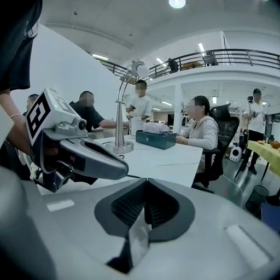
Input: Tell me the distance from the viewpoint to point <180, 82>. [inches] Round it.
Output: 93 inches.
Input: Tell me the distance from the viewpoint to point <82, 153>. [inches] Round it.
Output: 5 inches.
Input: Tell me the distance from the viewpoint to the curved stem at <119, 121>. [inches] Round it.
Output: 16 inches.
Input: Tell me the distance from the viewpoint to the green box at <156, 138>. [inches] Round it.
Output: 18 inches.
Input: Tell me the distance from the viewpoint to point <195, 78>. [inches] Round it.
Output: 77 inches.
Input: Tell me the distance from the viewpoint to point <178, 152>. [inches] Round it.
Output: 15 inches.
